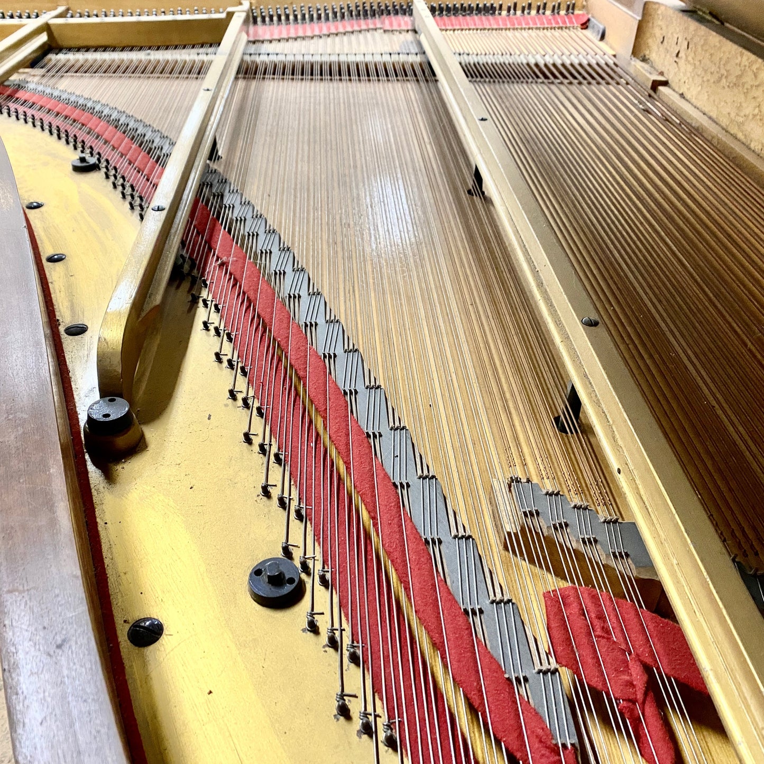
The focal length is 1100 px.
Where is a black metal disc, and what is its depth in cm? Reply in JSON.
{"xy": [276, 583], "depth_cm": 75.6}
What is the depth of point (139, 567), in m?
0.769
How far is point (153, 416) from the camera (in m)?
0.878
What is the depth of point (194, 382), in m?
0.915
